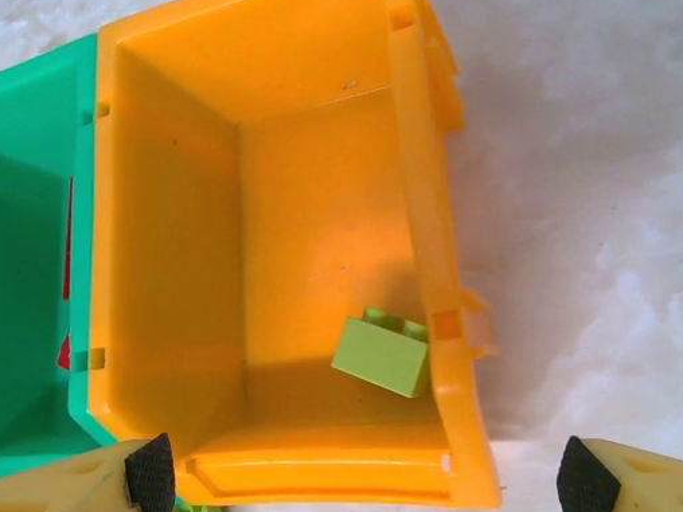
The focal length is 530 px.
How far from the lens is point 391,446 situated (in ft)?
0.55

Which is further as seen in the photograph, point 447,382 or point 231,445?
point 231,445

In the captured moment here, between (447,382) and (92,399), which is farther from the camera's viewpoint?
(92,399)

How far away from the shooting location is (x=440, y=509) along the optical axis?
198 mm

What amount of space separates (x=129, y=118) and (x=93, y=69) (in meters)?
0.03

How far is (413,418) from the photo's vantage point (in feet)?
0.67

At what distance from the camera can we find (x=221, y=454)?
7.39 inches

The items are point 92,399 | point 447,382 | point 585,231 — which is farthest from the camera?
point 585,231

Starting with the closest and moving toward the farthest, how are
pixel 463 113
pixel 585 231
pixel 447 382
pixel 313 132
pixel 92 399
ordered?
pixel 447 382 < pixel 92 399 < pixel 585 231 < pixel 463 113 < pixel 313 132

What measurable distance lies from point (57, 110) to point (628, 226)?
0.24 m

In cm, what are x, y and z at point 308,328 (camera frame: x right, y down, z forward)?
(-1.4, 3.2, 23.1)

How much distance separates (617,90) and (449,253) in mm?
117

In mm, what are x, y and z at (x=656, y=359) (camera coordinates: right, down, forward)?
(110, 36, 178)

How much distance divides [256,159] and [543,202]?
13.3cm

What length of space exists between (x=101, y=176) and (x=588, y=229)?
0.18m

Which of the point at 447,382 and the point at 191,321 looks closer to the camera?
the point at 447,382

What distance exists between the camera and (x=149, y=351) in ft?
0.60

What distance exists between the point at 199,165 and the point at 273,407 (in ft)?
0.36

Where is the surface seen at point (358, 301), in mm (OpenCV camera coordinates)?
(7, 19, 224)

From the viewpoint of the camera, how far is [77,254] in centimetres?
18.7

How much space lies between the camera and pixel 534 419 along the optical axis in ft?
0.62

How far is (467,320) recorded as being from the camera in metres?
0.14

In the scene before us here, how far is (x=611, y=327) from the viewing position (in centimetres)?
18.5
